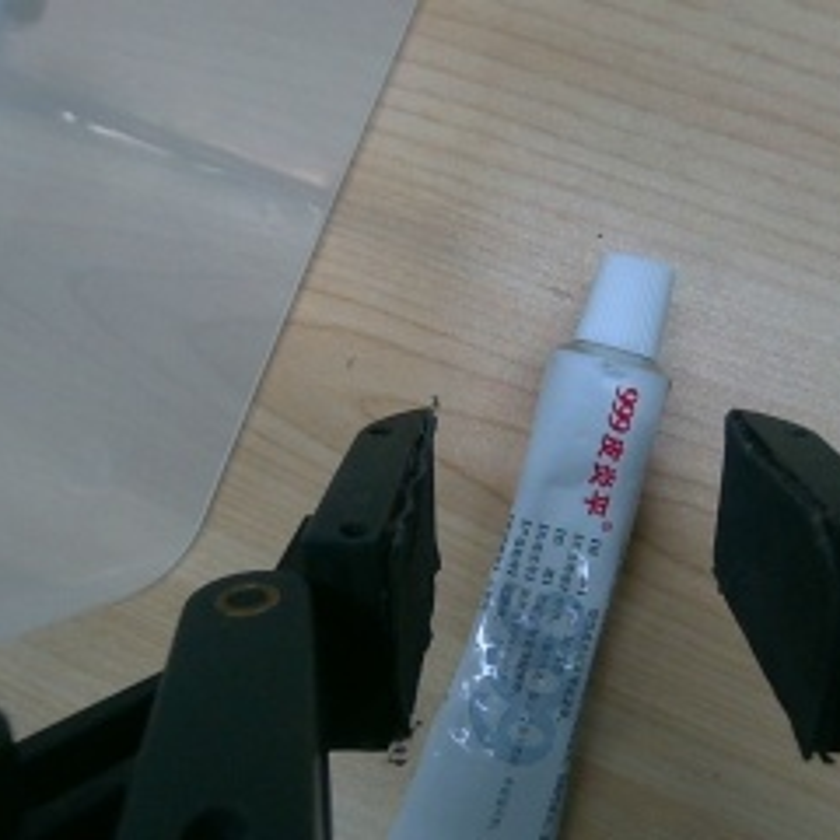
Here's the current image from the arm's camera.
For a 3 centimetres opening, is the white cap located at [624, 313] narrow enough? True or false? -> True
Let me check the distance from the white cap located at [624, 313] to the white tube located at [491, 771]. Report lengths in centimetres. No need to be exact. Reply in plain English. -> Roughly 8 centimetres in a straight line.
